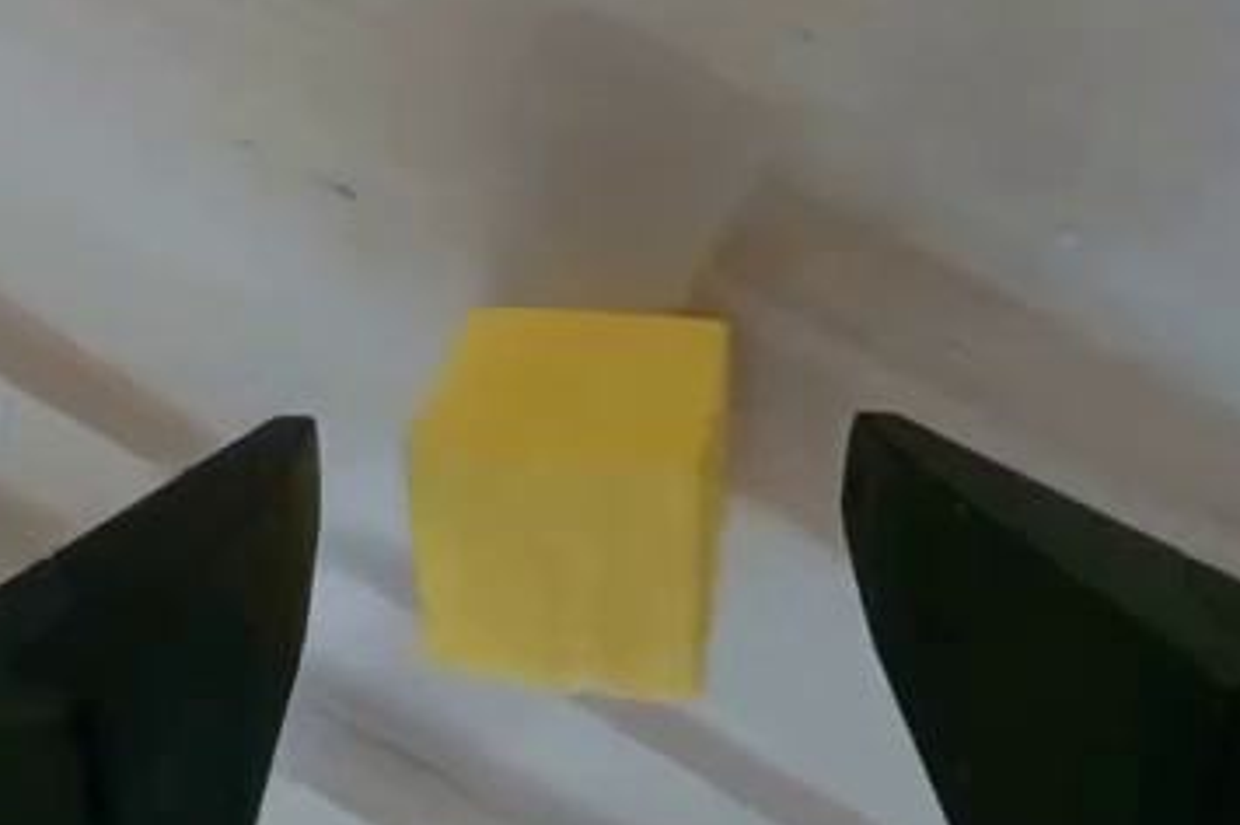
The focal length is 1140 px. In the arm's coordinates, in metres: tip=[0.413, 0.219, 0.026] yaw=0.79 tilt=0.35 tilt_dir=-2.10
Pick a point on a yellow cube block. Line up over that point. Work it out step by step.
Yellow cube block: at (564, 456)
Spot straight below the gripper: (588, 466)
Error right in the image ≈ -0.001 m
Error up in the image ≈ 0.005 m
Image right, in the arm's axes = (cos(yaw), sin(yaw)) = (cos(0.79), sin(0.79)) = (0.704, 0.710)
Image up, in the arm's axes = (-sin(yaw), cos(yaw)) = (-0.710, 0.704)
Move = error right * image right + error up * image up = -0.001 * (0.704, 0.710) + 0.005 * (-0.710, 0.704) = (-0.004, 0.003) m
Target = tip + move = (0.413, 0.219) + (-0.004, 0.003) = (0.409, 0.222) m
Length of the move = sqrt((-0.004)^2 + 0.003^2) = 0.005 m
Lined up to begin with (within 0.02 m)? 0.005 < 0.02, so yes
